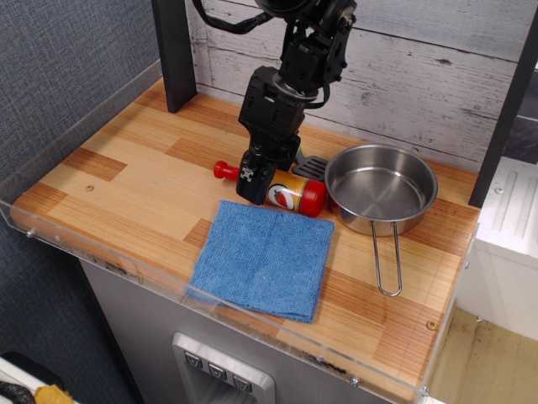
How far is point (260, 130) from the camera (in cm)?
43.6
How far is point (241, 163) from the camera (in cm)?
43.6
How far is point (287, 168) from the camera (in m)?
0.489
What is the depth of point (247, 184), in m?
0.454
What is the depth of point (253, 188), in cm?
45.3
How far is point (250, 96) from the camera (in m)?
0.429
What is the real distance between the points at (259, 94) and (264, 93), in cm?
0.5
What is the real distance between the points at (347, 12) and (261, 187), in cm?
15.6
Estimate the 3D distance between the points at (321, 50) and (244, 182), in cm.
13.1
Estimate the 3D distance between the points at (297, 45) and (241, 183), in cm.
12.8
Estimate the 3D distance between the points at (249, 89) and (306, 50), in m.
0.060
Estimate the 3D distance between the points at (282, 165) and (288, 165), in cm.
0.7
